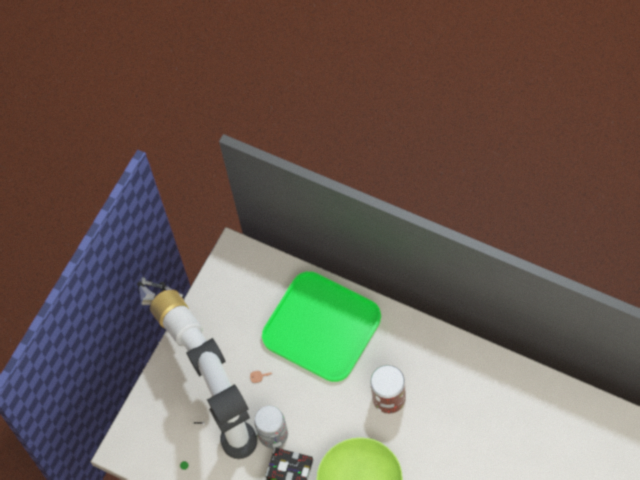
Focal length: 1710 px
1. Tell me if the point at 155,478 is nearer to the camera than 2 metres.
nope
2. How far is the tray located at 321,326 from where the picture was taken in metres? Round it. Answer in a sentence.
In this image, the depth of the tray located at 321,326 is roughly 3.8 metres.
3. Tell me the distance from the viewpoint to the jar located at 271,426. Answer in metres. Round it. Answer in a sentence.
The scene depth at the jar located at 271,426 is 3.6 metres.
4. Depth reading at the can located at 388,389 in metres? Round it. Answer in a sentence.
The distance between the lens and the can located at 388,389 is 3.6 metres.
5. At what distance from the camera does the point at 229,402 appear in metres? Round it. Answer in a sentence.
From where the picture was taken, the point at 229,402 is about 3.4 metres away.
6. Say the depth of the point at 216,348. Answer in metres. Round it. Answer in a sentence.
The point at 216,348 appears at a camera distance of 3.6 metres.
